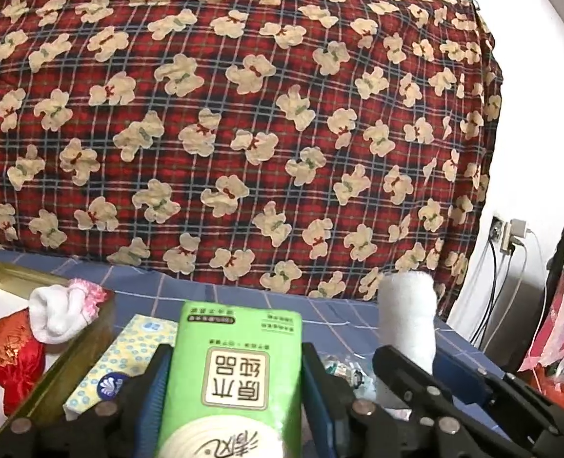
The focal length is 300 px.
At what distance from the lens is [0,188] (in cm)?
33.7

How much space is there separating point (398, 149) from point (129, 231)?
1.745ft

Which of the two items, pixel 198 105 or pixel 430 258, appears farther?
pixel 430 258

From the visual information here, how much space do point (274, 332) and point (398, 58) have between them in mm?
647

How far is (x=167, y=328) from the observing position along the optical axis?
220mm

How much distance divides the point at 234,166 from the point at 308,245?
0.655 feet

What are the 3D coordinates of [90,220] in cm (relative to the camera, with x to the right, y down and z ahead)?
(-30.7, -2.4, 41.3)

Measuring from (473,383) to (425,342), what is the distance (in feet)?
0.129

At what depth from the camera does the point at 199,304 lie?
0.367ft

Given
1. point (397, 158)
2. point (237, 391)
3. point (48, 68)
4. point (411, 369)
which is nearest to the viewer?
point (237, 391)

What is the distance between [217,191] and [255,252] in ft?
0.425

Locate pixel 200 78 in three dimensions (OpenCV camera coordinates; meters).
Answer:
(-0.116, -0.240, 0.413)

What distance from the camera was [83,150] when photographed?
38.0 centimetres

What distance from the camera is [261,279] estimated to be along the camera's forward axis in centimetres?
54.4

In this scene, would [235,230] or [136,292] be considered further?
[235,230]

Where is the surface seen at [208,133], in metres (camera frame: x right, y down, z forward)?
(-0.111, -0.152, 0.443)

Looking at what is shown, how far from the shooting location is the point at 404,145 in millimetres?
568

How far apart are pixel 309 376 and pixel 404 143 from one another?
1.915 feet

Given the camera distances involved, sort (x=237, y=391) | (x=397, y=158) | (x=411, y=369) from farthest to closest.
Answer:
(x=397, y=158) → (x=411, y=369) → (x=237, y=391)

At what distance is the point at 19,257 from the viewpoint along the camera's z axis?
0.358 m

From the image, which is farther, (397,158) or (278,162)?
(397,158)

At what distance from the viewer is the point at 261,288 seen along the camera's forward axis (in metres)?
0.546

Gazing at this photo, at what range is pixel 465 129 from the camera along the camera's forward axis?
2.027 feet
